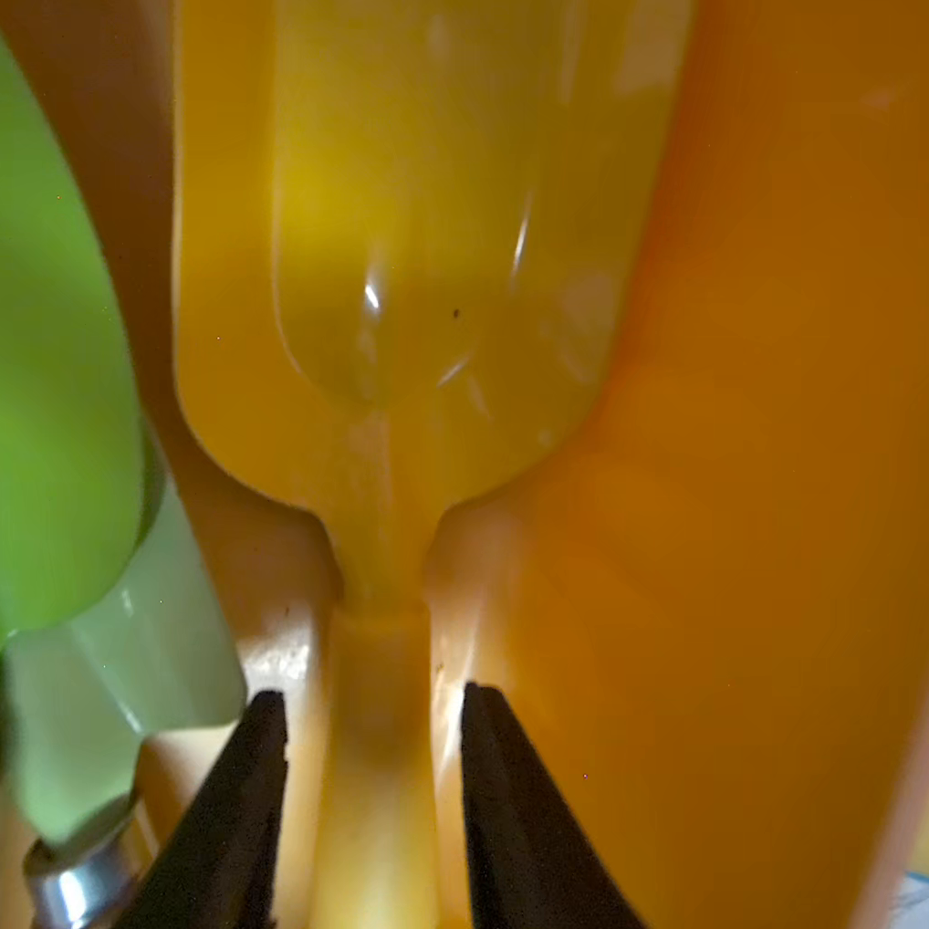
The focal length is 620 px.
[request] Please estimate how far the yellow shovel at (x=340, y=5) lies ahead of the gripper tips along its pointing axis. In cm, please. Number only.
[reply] 3.0
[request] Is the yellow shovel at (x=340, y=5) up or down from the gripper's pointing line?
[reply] up
